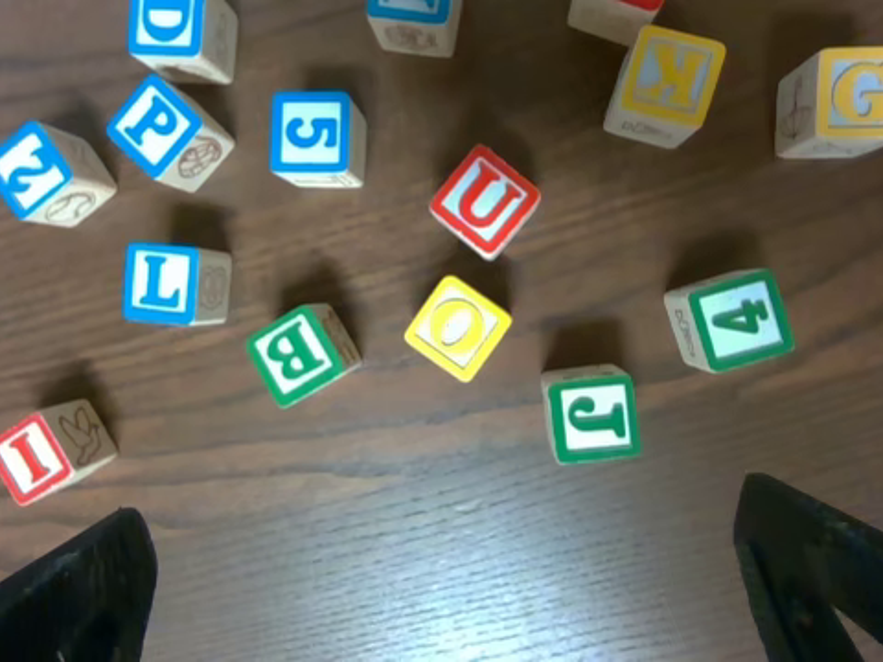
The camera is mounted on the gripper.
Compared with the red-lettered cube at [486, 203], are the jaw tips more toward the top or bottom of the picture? bottom
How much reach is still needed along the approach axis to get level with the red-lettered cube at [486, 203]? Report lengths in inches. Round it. 6 inches
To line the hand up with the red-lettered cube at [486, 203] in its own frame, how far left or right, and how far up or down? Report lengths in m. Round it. right 0.02 meters; up 0.02 meters
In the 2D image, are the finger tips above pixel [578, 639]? yes
